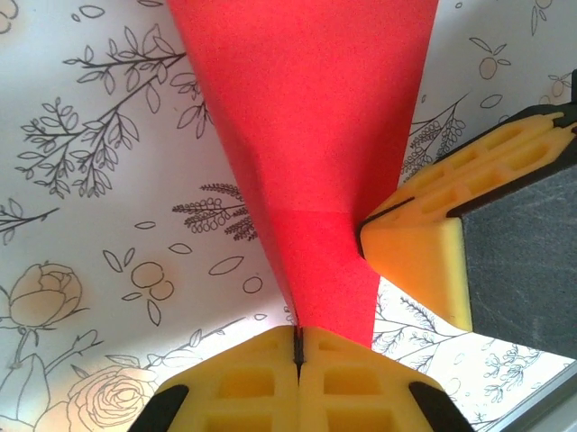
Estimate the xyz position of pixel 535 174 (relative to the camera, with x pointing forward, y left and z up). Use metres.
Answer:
(0.078, -0.055, 0.010)

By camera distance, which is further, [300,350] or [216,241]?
[216,241]

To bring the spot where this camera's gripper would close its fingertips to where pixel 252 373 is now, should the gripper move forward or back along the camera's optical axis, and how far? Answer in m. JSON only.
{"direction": "back", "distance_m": 0.024}

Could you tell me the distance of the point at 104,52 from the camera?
0.089 m

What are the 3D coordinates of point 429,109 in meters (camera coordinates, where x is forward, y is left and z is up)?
(0.126, -0.050, 0.039)

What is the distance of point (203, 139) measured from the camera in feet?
0.331

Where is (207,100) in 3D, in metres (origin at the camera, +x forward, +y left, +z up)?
(0.098, 0.024, 0.033)

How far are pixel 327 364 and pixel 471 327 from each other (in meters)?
0.048

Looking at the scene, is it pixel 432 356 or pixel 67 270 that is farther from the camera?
pixel 432 356

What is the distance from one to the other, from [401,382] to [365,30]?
100 millimetres

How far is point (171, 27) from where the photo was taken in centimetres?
9.3

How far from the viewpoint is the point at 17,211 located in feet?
0.290

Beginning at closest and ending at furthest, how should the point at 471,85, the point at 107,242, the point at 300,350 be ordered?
the point at 300,350
the point at 107,242
the point at 471,85

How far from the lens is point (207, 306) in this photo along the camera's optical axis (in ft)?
0.363

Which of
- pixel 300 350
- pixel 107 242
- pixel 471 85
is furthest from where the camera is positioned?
pixel 471 85

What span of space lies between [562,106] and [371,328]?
94mm

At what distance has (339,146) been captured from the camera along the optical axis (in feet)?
0.367

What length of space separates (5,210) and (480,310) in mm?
124

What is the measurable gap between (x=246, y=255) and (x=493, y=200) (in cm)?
7.0

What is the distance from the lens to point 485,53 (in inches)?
5.11

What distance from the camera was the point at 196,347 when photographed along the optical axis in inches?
4.40

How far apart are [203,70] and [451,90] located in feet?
0.291

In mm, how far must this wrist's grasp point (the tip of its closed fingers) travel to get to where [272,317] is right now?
27

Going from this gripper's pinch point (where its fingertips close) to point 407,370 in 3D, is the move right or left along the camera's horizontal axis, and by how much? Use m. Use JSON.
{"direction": "right", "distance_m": 0.020}

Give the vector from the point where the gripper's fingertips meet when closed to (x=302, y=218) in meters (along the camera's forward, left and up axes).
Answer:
(0.018, -0.002, 0.034)

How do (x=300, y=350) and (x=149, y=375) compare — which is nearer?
(x=300, y=350)

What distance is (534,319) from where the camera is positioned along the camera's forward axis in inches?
3.46
